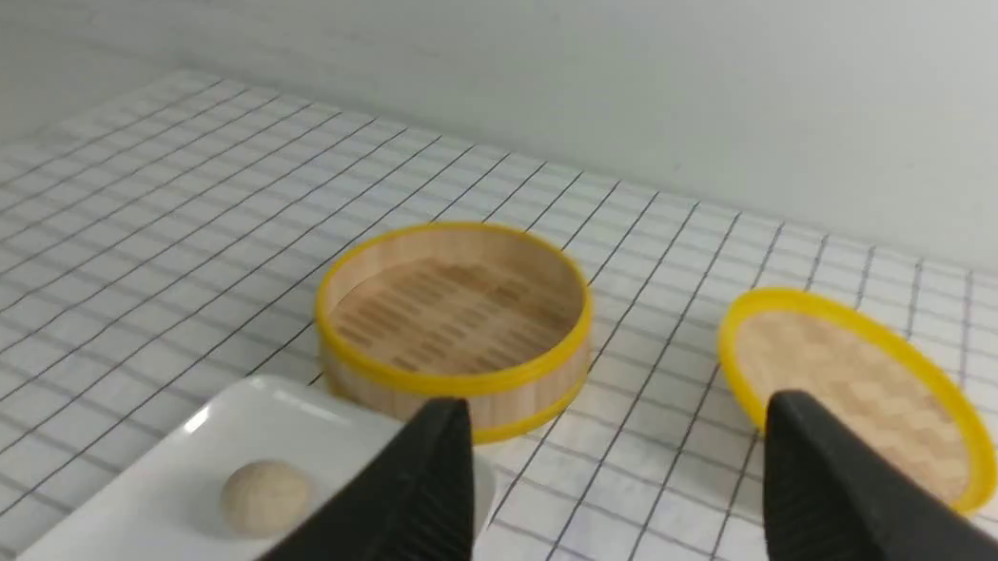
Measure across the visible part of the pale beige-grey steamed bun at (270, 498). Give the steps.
Actual span ~ 5.4 cm
Endpoints: (221, 498), (309, 498)
Apparent span = 309 - 221 = 88 px
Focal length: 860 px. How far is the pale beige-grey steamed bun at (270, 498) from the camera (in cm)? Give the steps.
Depth = focal length * actual span / apparent span = 860 * 5.4 / 88 = 52.8 cm
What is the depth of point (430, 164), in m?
1.03
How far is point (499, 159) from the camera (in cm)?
105.6
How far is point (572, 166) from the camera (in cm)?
105.2
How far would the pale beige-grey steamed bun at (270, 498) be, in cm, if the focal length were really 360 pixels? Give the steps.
Depth = focal length * actual span / apparent span = 360 * 5.4 / 88 = 22.1 cm
